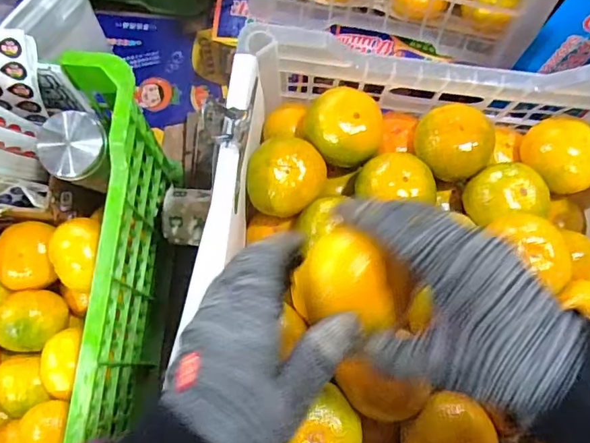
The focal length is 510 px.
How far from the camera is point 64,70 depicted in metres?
0.475

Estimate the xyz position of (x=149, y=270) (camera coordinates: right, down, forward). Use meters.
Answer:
(-0.172, 0.058, 0.599)

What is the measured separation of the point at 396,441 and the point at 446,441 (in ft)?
0.148

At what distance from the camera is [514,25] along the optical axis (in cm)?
59.8

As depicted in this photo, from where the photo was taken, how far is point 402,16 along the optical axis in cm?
62.6

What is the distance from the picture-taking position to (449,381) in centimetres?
25.7

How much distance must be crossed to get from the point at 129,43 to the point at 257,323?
0.622 m

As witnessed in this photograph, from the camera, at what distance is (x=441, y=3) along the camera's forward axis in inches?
23.65

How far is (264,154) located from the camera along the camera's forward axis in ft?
1.440

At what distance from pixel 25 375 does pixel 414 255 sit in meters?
0.412

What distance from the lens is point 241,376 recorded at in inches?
9.81

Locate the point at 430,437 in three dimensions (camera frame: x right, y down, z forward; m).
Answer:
(0.097, 0.155, 0.366)

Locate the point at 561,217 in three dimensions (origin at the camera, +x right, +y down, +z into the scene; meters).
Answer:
(0.248, -0.004, 0.475)

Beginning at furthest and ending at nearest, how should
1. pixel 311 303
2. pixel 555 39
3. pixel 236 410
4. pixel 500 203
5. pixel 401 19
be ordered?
pixel 401 19 > pixel 555 39 > pixel 500 203 > pixel 311 303 > pixel 236 410

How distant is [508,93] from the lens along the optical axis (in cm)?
44.2

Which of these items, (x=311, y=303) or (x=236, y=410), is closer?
(x=236, y=410)

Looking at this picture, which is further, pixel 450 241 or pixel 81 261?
pixel 81 261

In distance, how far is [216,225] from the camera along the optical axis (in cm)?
38.1

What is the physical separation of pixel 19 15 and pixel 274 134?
0.998 feet

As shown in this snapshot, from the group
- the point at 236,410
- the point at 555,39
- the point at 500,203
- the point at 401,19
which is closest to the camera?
the point at 236,410

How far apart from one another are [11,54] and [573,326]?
0.481 meters

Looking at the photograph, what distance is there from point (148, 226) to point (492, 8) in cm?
46.7

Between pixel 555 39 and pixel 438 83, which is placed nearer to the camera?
pixel 438 83
